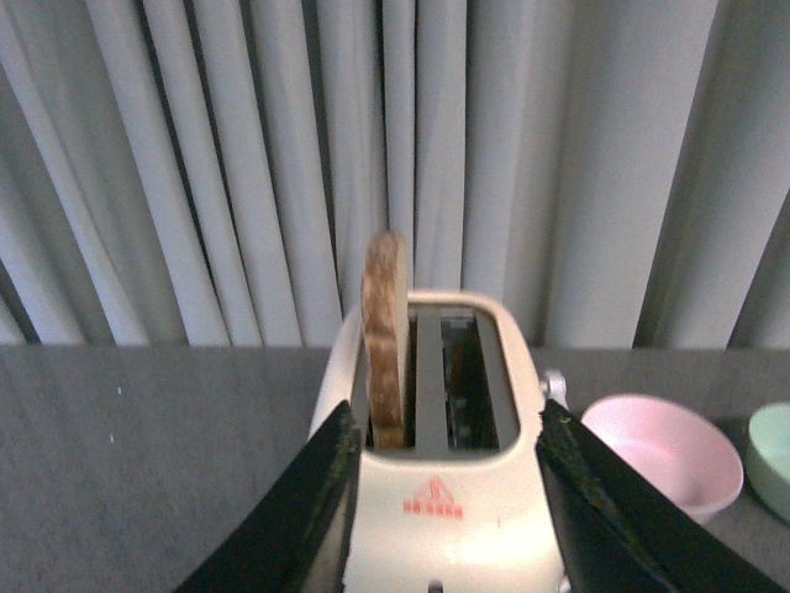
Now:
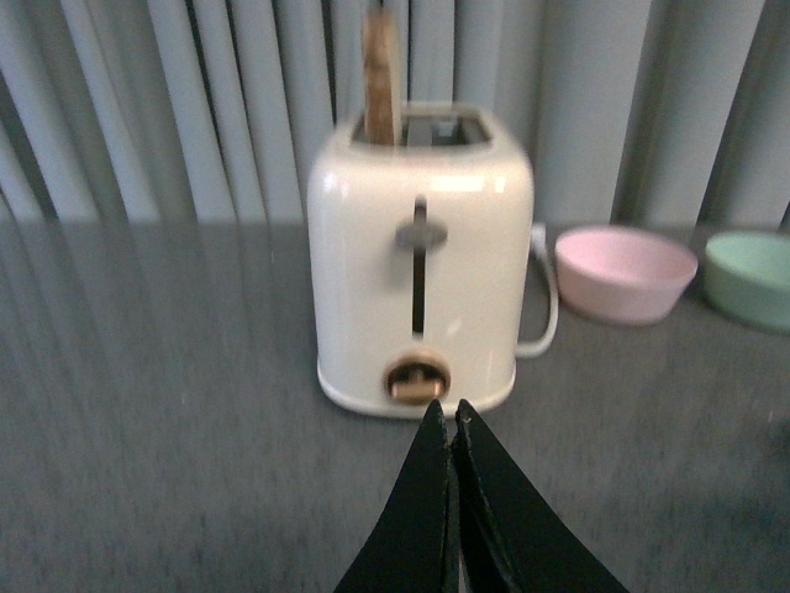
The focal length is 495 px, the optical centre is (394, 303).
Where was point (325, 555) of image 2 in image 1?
out of view
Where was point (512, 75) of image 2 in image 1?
[527, 205]
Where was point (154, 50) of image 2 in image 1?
[138, 185]
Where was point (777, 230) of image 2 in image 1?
out of view
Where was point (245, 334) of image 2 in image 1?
hidden
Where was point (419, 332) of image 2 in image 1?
out of view
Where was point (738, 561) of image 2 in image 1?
out of view
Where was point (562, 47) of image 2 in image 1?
[582, 180]
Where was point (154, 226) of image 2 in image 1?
[143, 359]
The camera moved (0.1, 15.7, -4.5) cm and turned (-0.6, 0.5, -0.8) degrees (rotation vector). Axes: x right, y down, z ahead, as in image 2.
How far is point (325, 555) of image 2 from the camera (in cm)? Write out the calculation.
Same point in image 1: out of view, so can't triangulate
Depth by eye ~ 24.1 cm
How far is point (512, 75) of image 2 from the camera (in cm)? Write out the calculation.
Same point in image 1: (527, 205)
Lens distortion: small
With the camera's turn undone = (527, 205) rotated by (0.6, -0.5, 0.8) degrees = (524, 202)
Shift in y = 202 - 75 = 127 px
Pixels from centre = 202 - 303 = -101 px
Depth = (focal length * move down - pixels from centre * move ahead) / shift = (495 * 15.7 - (-101) * (-4.5)) / 127 = (7771.5 - 454.5) / 127 = 7317 / 127 = 57.6 cm
